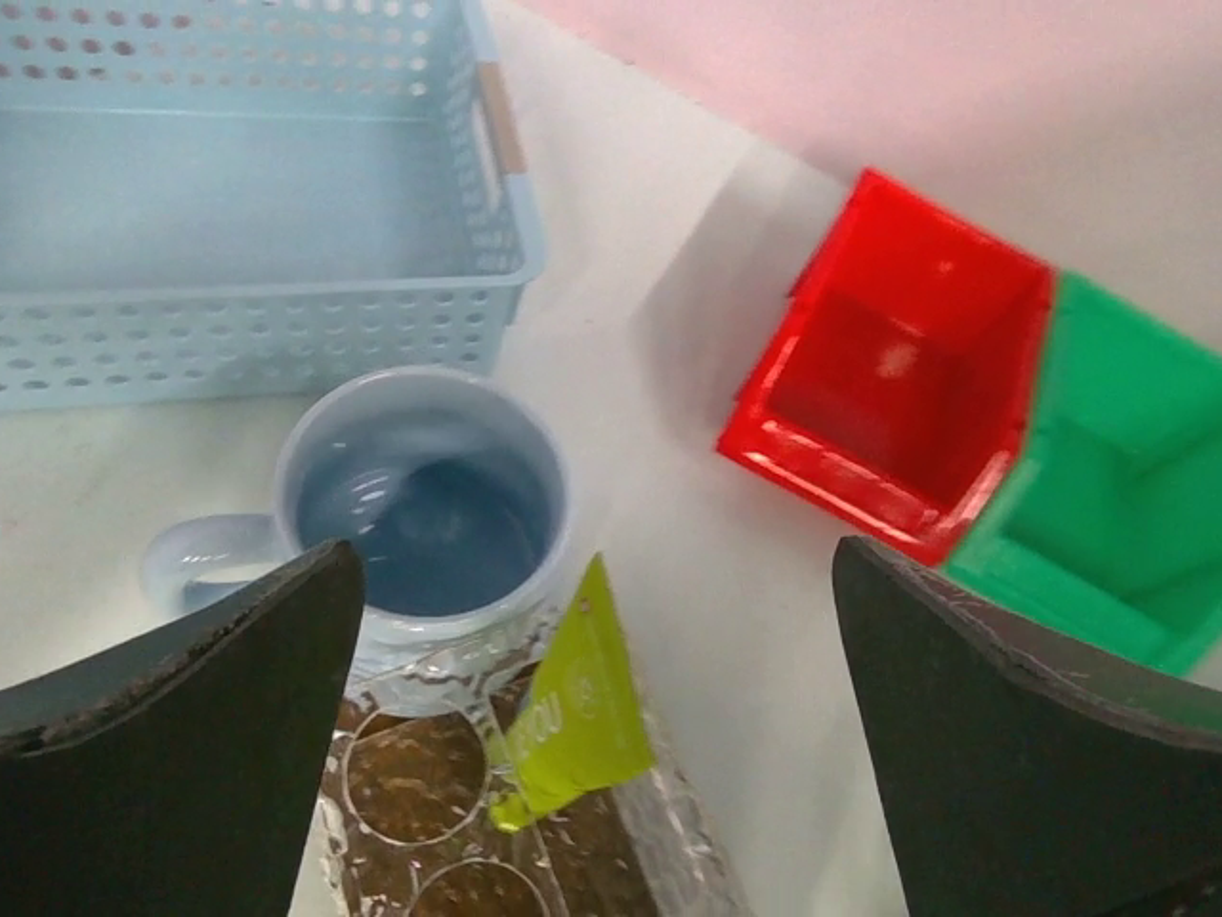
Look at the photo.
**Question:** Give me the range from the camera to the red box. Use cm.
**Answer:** 46.1 cm.

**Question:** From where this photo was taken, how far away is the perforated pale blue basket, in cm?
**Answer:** 42.1 cm.

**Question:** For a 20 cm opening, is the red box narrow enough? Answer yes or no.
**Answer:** Yes.

